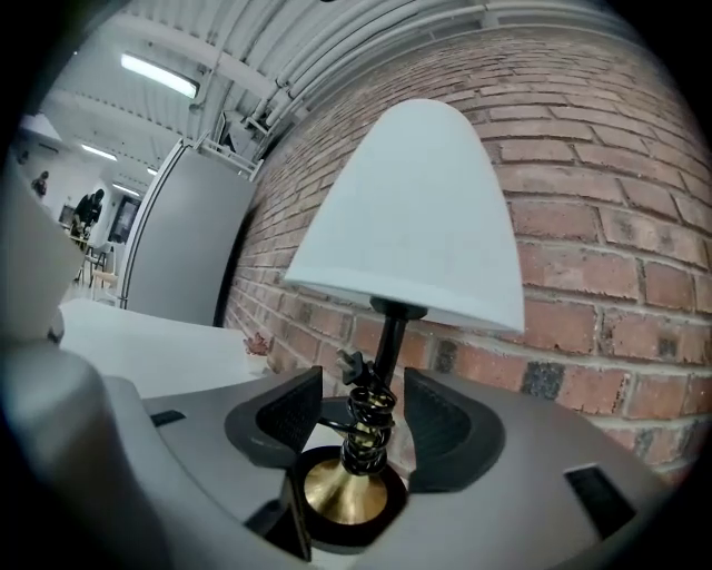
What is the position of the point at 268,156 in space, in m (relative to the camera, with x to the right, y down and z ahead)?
(-1.150, -1.646, 1.693)

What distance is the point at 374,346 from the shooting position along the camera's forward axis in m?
0.220

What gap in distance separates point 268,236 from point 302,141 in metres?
0.712

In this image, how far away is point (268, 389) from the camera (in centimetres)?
6.6

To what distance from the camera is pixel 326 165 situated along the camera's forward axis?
46.8 cm

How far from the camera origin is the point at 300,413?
0.078 meters

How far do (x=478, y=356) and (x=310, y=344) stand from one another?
10.50 inches

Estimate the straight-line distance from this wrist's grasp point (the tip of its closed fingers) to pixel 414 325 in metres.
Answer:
0.116

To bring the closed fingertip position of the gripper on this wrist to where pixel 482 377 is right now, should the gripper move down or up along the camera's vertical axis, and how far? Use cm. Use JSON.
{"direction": "down", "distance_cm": 4.2}

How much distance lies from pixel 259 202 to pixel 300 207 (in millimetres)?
732

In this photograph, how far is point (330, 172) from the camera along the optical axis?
17.05 inches

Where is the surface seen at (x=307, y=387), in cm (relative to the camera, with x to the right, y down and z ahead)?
(-2.9, 6.0, 8.6)

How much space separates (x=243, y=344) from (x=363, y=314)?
442mm

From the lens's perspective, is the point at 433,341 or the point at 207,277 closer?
the point at 433,341

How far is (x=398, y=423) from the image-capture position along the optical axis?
0.170 metres

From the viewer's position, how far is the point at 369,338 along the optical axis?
228 millimetres

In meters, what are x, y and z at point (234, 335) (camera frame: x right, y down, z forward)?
(-0.429, 0.176, 0.490)

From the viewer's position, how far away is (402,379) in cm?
18.5

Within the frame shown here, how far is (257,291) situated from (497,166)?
27.18 inches

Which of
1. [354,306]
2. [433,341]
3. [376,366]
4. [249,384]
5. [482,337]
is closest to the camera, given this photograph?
[249,384]

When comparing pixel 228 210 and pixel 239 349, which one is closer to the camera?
pixel 239 349

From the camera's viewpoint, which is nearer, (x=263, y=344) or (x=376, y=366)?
(x=376, y=366)

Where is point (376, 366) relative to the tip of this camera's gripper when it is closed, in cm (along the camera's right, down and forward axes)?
(2.1, 1.1, 1.6)

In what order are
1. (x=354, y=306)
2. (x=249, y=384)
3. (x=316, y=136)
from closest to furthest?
1. (x=249, y=384)
2. (x=354, y=306)
3. (x=316, y=136)

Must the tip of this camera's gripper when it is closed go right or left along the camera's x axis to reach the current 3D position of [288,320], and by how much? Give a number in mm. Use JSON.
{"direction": "left", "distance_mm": 153}

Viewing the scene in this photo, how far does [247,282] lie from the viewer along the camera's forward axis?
0.647 metres

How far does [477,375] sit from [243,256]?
1060 millimetres
